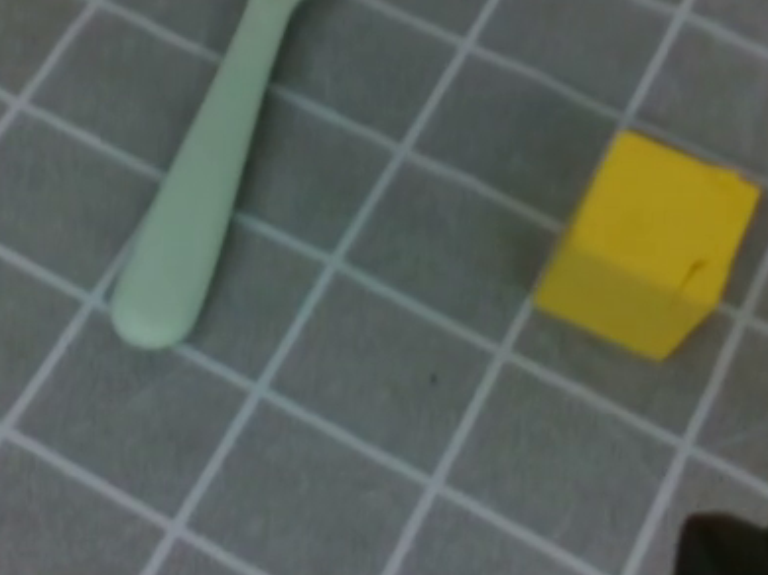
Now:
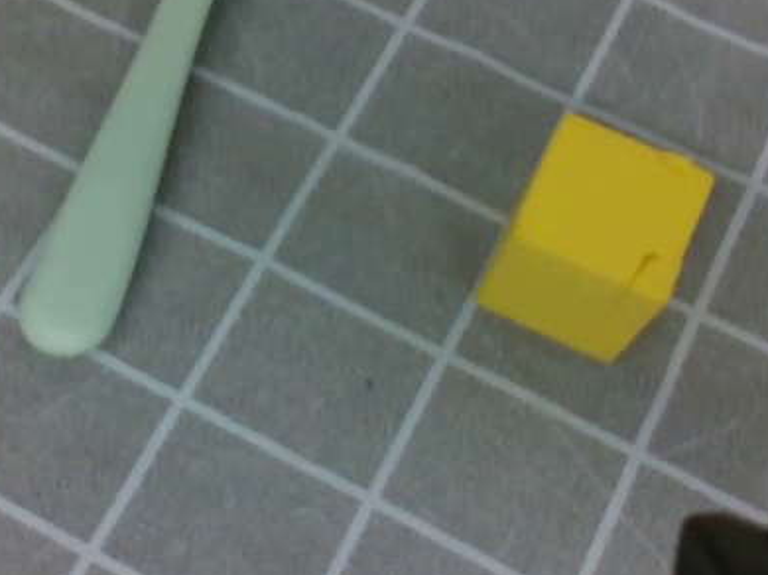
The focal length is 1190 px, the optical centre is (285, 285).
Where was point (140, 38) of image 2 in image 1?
[220, 58]
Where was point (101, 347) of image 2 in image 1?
[184, 341]
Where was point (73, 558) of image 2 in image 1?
[161, 533]
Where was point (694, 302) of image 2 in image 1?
[740, 306]
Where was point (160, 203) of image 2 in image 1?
[238, 210]
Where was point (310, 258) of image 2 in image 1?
[377, 262]
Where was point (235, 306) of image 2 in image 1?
[307, 305]
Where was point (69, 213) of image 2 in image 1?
[156, 218]
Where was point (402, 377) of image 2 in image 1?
[464, 372]
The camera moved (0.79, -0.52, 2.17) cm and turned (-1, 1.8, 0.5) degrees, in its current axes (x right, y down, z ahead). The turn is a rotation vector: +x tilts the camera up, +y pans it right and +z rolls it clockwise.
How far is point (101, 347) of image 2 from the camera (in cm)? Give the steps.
Same point in image 1: (184, 341)
Lens distortion: small
Corrected for the turn = (184, 341) rotated by (1, -1.8, -0.5) degrees = (147, 321)
Disparity in x = 147 - 101 = 46 px
Pixels from centre = 147 - 285 = -138 px
Depth = (focal length × move right - pixels from centre × move ahead) / disparity = (1190 × 0.79 - (-138) × 2.17) / 46 = (940.1 - (-299.46)) / 46 = 1239.56 / 46 = 26.9 cm
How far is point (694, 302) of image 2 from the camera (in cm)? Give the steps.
Same point in image 1: (740, 306)
Lens distortion: small
Corrected for the turn = (740, 306) rotated by (1, -1.8, -0.5) degrees = (698, 281)
Disparity in y = 281 - 302 = -21 px
Pixels from centre = 281 - 285 = -4 px
Depth = (focal length × move down - pixels from centre × move ahead) / disparity = (1190 × (-0.52) - (-4) × 2.17) / (-21) = (-618.8 - (-8.68)) / (-21) = -610.12 / (-21) = 29.1 cm
